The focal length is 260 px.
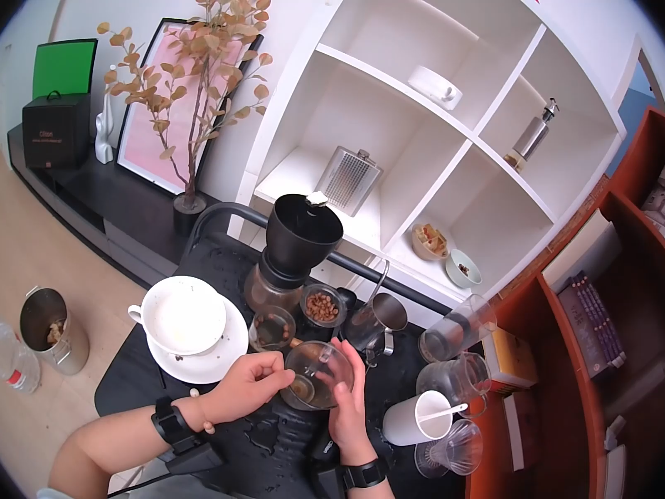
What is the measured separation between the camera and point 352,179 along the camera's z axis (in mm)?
610

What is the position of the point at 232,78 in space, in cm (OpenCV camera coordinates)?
(-28.3, -48.9, 57.1)

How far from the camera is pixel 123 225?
74.5 cm

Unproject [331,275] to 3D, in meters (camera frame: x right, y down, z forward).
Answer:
(-0.003, 0.102, 1.008)

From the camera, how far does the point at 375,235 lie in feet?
2.221

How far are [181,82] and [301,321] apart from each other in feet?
3.358

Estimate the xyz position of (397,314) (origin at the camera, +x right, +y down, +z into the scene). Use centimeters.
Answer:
(10.7, 10.7, 40.4)

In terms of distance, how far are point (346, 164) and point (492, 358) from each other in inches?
26.56

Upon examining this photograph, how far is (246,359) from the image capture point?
0.242 meters

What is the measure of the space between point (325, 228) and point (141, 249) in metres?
0.810

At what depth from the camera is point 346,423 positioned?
231mm

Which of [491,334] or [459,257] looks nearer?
[491,334]

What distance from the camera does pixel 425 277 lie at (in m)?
0.670

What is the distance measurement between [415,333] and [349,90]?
2.469 ft

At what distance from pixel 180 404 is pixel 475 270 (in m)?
0.805

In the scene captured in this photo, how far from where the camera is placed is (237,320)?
1.134ft

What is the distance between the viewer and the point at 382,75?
0.379 meters

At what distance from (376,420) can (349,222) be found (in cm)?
47.7

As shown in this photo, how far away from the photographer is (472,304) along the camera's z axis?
669 millimetres
